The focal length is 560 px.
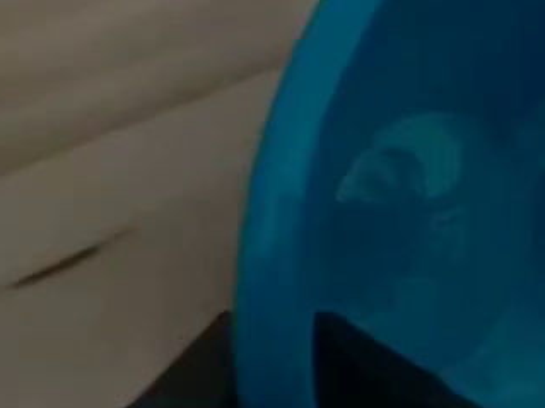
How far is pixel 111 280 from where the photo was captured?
0.424 ft

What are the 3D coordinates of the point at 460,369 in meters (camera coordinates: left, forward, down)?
(-0.048, 0.141, 0.043)

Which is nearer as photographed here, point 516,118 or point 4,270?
point 4,270

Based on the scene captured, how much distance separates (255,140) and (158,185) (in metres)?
0.03

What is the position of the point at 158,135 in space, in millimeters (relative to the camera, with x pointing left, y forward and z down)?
(28, 133, -16)

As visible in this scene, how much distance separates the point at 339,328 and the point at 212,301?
53 millimetres

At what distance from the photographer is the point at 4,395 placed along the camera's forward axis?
0.393ft

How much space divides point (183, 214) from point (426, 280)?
6.2cm

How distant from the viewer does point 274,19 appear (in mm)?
144

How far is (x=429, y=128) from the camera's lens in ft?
0.43

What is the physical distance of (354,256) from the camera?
0.419 ft

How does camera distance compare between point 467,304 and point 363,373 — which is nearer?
point 363,373

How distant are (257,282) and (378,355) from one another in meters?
0.02

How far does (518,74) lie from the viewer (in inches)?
5.33

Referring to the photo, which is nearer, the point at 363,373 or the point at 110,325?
the point at 363,373

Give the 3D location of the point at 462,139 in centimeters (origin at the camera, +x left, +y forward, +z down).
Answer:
(-4.5, 13.7, -1.5)

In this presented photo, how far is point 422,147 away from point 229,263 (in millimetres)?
55

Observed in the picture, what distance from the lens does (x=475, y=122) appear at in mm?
137

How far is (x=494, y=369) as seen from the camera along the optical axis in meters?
0.14

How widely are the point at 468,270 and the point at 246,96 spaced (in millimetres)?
71

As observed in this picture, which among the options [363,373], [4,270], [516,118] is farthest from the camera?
[516,118]

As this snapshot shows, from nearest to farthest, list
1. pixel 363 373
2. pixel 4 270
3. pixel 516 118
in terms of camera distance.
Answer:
pixel 363 373
pixel 4 270
pixel 516 118

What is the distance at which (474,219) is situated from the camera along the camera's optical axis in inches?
5.58
